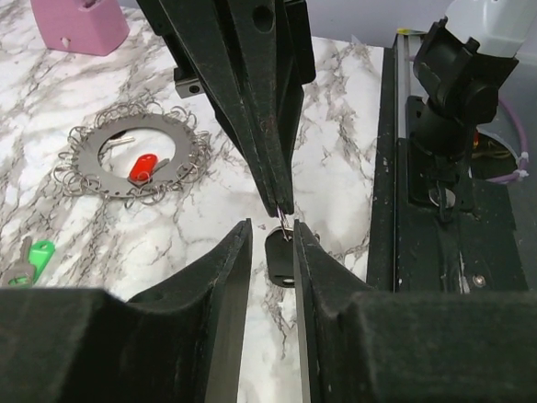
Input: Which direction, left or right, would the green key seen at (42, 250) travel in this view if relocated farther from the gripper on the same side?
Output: Left
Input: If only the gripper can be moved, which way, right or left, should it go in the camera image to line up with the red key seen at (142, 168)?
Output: Left
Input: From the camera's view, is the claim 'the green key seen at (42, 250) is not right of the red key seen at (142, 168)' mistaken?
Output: No
